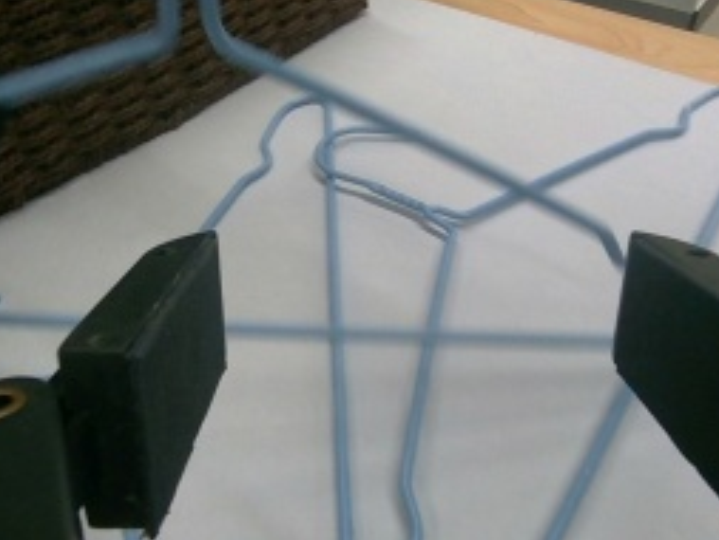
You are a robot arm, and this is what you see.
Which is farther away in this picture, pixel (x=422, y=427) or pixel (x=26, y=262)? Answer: pixel (x=26, y=262)
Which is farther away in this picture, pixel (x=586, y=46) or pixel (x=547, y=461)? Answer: pixel (x=586, y=46)
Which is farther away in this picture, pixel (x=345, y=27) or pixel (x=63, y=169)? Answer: pixel (x=345, y=27)
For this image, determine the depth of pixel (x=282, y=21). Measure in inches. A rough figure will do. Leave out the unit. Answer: 16
